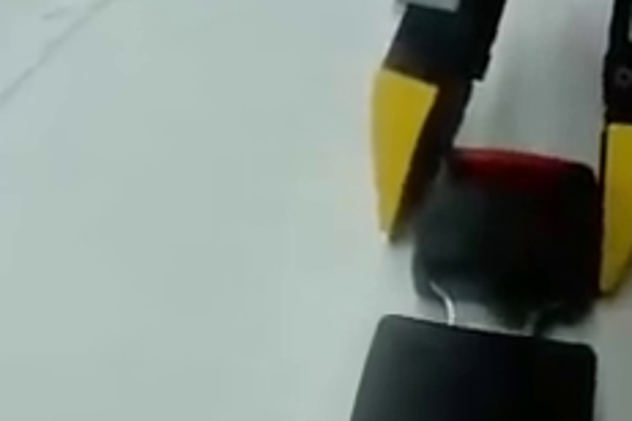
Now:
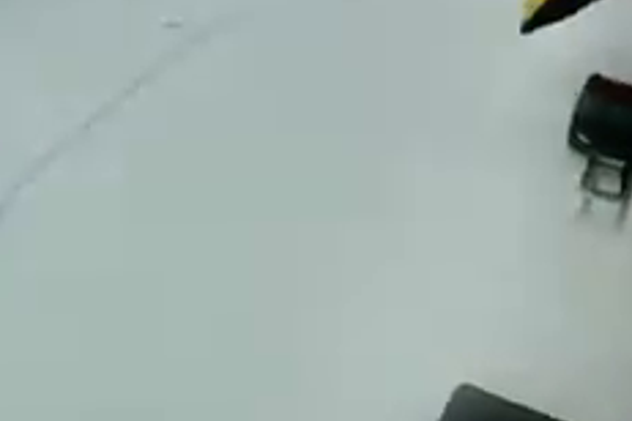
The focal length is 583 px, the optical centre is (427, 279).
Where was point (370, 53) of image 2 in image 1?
[259, 0]
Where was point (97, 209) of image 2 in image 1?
out of view
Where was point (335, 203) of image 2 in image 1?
[233, 158]
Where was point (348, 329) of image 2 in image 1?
[263, 293]
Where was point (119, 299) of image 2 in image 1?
[15, 308]
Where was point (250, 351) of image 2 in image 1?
[156, 338]
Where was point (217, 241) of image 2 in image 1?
[110, 224]
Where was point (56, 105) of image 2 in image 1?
out of view
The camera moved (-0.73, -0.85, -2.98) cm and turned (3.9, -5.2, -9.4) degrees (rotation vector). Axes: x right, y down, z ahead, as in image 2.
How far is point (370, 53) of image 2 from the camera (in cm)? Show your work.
Match in image 1: (259, 0)
Lens distortion: too large to triangulate
Estimated depth: about 33.8 cm
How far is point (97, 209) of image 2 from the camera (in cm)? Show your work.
Match in image 1: out of view, so can't triangulate
Estimated depth: about 24.7 cm
